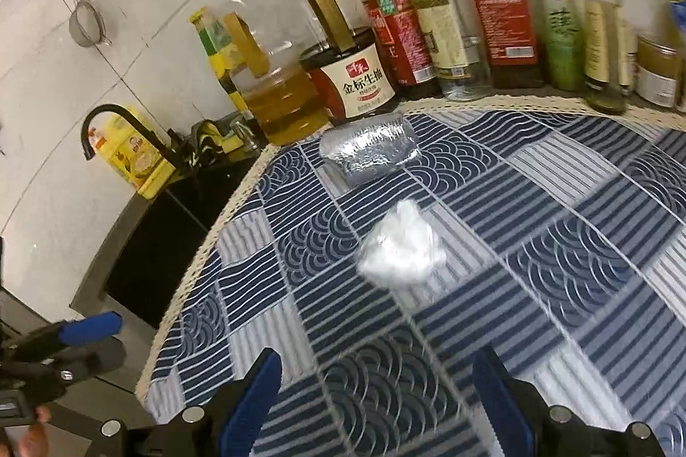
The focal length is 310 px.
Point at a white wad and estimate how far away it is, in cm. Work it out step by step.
Pixel: (401, 249)
Edges: (372, 282), (430, 224)
Span in pixels = √((430 - 372)² + (282 - 224)²) = 82 px
Actual span ≈ 5.1 cm
Depth = focal length × actual span / span in pixels = 310 × 5.1 / 82 = 19.3 cm
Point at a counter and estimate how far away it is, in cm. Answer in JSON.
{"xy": [606, 252], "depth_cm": 16.9}
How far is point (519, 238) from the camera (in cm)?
20.2
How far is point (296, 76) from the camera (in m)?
0.343
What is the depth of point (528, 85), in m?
0.290
